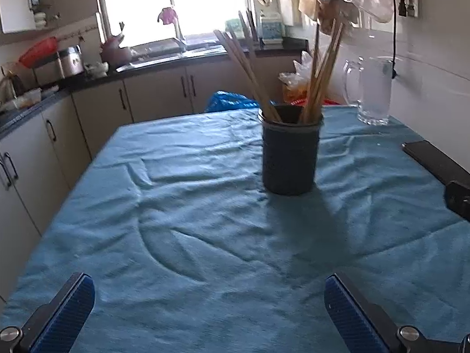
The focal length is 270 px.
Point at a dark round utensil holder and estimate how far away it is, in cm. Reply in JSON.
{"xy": [289, 155], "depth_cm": 31.5}
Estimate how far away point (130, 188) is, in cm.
41.1
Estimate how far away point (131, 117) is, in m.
1.549
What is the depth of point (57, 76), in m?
1.337
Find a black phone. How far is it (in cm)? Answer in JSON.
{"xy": [422, 151], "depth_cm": 38.9}
